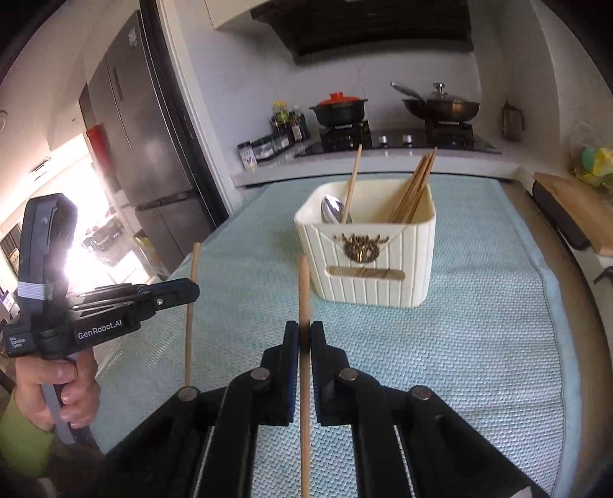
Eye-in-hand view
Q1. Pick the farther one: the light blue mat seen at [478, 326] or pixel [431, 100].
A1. pixel [431, 100]

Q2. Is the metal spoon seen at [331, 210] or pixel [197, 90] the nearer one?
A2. metal spoon seen at [331, 210]

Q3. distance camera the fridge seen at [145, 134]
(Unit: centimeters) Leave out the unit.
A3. 81.7

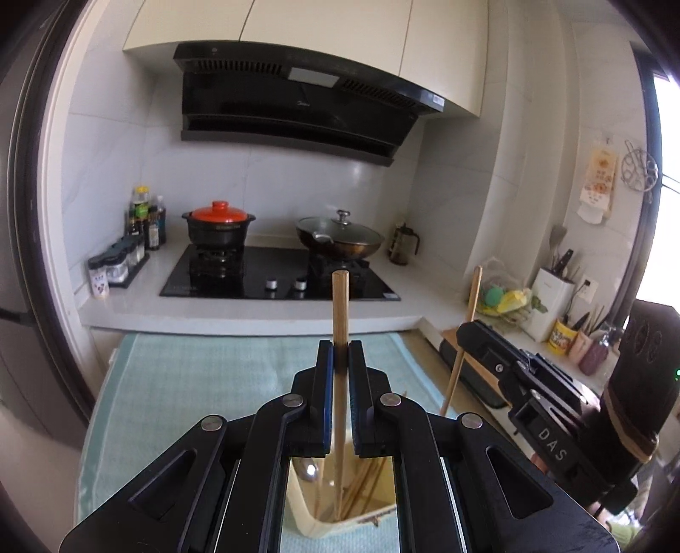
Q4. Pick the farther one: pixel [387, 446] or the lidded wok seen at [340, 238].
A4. lidded wok seen at [340, 238]

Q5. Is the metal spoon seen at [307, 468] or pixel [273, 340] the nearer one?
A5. metal spoon seen at [307, 468]

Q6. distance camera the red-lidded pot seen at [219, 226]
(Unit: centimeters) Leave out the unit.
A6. 71.8

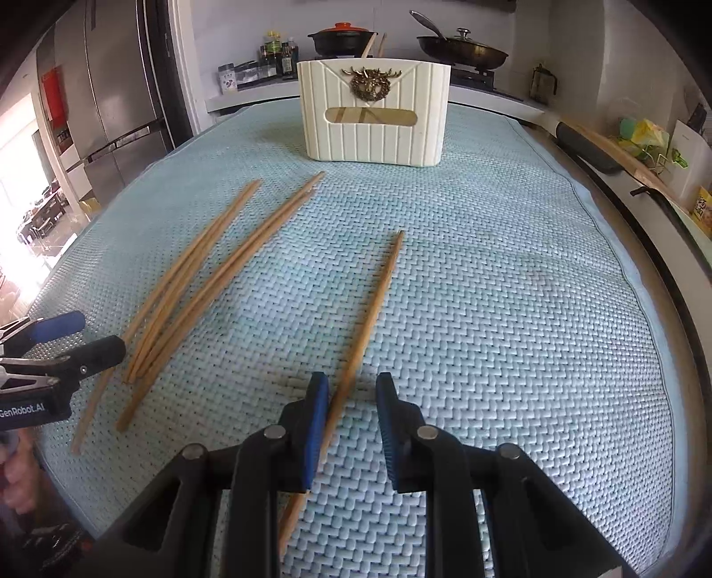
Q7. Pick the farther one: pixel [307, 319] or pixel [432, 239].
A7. pixel [432, 239]

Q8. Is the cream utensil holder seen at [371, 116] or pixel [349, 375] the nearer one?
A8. pixel [349, 375]

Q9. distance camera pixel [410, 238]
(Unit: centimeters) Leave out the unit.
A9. 19.8

